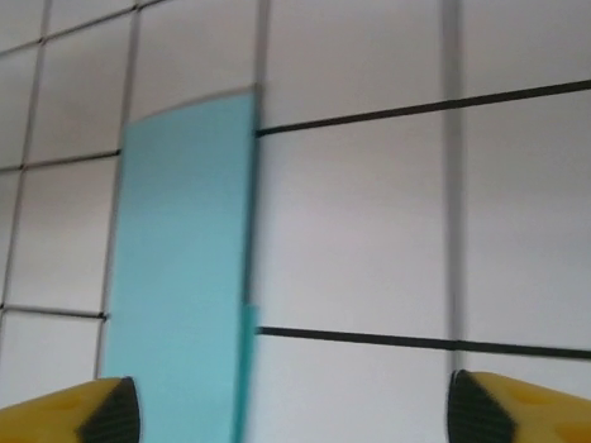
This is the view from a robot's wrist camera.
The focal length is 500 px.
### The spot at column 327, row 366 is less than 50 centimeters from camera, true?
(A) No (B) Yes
B

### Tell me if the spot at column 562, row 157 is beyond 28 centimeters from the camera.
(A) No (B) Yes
A

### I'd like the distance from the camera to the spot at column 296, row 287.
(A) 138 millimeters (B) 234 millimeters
B

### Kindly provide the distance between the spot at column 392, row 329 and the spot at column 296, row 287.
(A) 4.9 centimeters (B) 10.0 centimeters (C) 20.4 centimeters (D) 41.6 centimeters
A

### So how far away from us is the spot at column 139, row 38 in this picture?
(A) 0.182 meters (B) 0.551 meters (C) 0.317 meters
C

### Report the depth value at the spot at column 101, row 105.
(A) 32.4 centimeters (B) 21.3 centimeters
A

